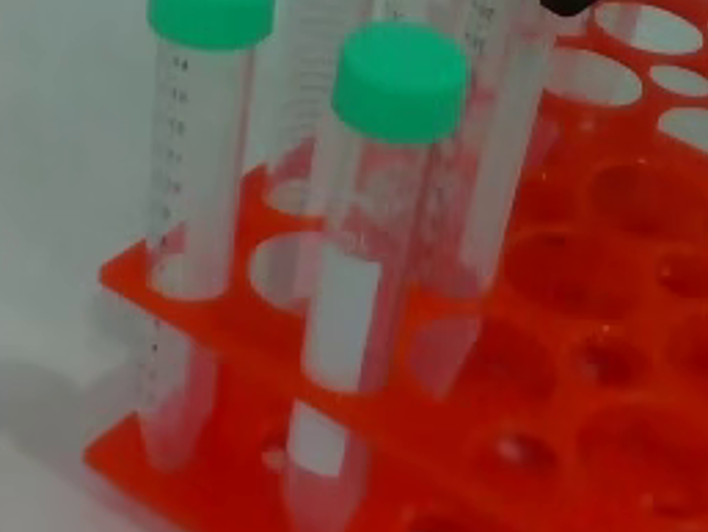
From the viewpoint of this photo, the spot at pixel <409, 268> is 27.8 cm away.
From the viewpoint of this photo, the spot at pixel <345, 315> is 28.0 cm away.
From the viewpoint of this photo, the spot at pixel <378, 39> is 25.5 cm away.
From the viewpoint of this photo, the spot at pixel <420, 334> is 31.0 cm away.
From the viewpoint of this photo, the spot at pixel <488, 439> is 28.7 cm away.
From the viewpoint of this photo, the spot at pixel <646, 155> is 37.1 cm away.
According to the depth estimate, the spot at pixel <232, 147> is 28.5 cm from the camera.
